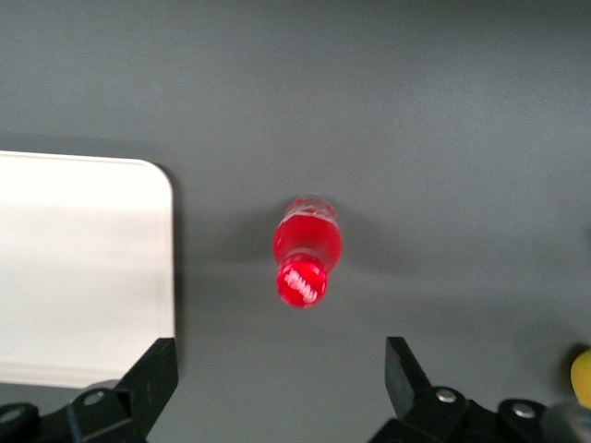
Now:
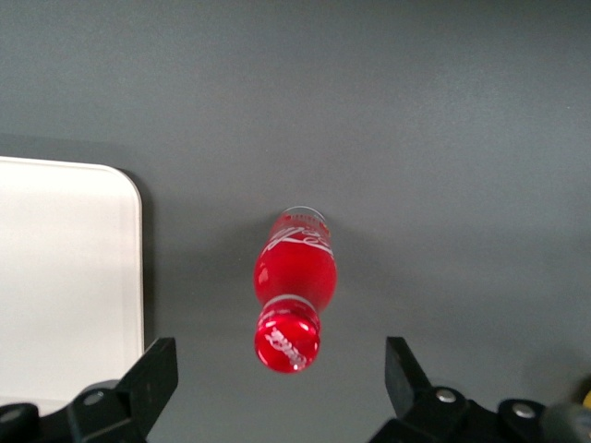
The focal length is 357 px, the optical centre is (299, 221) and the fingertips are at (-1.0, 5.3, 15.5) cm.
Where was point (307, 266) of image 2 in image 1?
[317, 231]
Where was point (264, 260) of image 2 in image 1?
[280, 229]
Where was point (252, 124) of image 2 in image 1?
[267, 121]
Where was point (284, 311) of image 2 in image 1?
[298, 259]
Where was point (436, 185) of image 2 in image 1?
[430, 172]
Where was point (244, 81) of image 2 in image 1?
[259, 85]
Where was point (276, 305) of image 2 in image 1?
[291, 256]
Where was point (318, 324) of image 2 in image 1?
[326, 274]
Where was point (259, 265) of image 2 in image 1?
[276, 234]
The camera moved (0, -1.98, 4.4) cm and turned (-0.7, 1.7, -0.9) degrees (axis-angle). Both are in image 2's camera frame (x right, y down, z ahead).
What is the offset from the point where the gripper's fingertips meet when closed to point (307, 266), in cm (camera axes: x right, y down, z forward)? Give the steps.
In image 1: (317, 231)
Lens distortion: small
With the camera's turn undone = (317, 231) rotated by (0.7, -1.7, 0.9) degrees = (306, 227)
Shift in y = 227 - 266 = -39 px
Pixels from centre = 227 - 221 = 6 px
Depth = (focal length * move down - pixels from centre * move ahead) / shift = (357 * (-1.98) - 6 * 4.4) / (-39) = (-706.86 - 26.4) / (-39) = -733.26 / (-39) = 18.8 cm
Right of the camera = (x - centre x) * depth / focal length = (307 - 299) * 18.8 / 357 = 0.4 cm
Down from the camera = (y - centre y) * depth / focal length = (266 - 221) * 18.8 / 357 = 2.4 cm
From the fingertips = (right, down, depth) - fingertips = (0.4, 2.4, 18.8) - (-1.0, 5.3, 15.5) = (1.4, -2.9, 3.3) cm
Between the fingers? no
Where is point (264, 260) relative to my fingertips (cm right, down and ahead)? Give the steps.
In image 1: (280, 229)
Lens distortion: small
With the camera's turn undone = (280, 229) rotated by (0.7, -1.7, 0.9) degrees = (269, 224)
Shift in y = 224 - 260 = -36 px
Pixels from centre = 224 - 221 = 3 px
Depth = (focal length * move down - pixels from centre * move ahead) / shift = (357 * (-1.98) - 3 * 4.4) / (-36) = (-706.86 - 13.2) / (-36) = -720.06 / (-36) = 20.0 cm
Right of the camera = (x - centre x) * depth / focal length = (264 - 299) * 20.0 / 357 = -2.0 cm
Down from the camera = (y - centre y) * depth / focal length = (260 - 221) * 20.0 / 357 = 2.2 cm
From the fingertips = (right, down, depth) - fingertips = (-2.0, 2.2, 20.0) - (-1.0, 5.3, 15.5) = (-1.0, -3.1, 4.5) cm
Between the fingers? no
